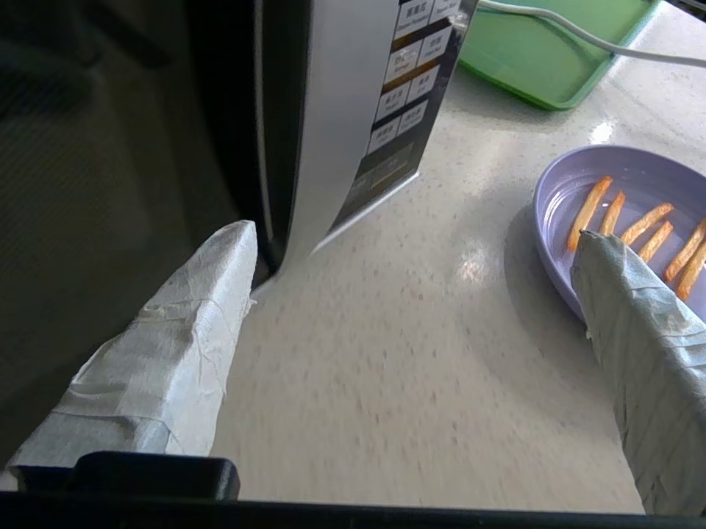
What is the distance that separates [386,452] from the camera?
226 mm

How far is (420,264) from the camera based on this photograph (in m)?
0.289

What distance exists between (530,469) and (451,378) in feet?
0.192

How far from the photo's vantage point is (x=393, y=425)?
0.233 metres

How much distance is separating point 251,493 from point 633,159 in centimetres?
35.1

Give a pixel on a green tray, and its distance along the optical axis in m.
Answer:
(546, 59), 0.446 m

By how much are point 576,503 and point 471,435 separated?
0.196 feet

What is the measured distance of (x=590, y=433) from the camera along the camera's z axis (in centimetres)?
24.5

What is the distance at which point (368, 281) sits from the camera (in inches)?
10.92

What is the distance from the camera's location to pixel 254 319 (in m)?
0.254

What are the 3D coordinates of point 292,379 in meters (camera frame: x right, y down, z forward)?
(-0.030, 0.058, 0.239)

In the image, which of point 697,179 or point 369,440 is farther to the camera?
point 697,179

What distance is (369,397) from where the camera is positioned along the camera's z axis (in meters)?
0.240

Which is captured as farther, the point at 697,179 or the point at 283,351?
the point at 697,179

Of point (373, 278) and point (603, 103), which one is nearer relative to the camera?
point (373, 278)

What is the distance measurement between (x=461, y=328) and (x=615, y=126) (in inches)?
10.79

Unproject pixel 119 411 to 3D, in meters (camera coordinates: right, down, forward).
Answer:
(-0.037, 0.023, 0.075)

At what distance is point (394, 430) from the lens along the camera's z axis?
0.232 metres
